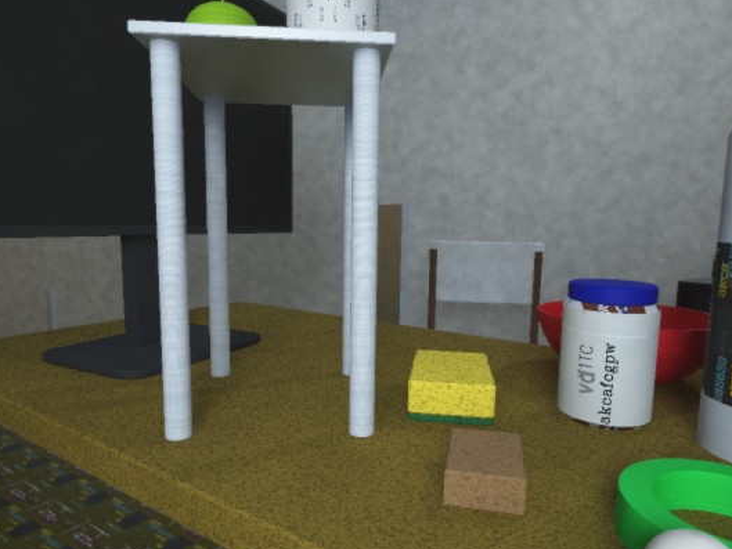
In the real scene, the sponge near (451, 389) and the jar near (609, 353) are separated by 0.128 m, point to point.
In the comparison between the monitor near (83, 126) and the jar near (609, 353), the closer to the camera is the jar.
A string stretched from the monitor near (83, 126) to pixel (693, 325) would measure 0.702 m.
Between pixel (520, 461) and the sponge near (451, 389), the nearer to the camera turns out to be pixel (520, 461).
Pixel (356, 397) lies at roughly 0.395 m from the camera.
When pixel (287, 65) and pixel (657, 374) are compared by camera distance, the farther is pixel (657, 374).
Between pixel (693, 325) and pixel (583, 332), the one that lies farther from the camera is pixel (693, 325).
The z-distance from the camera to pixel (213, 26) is 0.350 m.
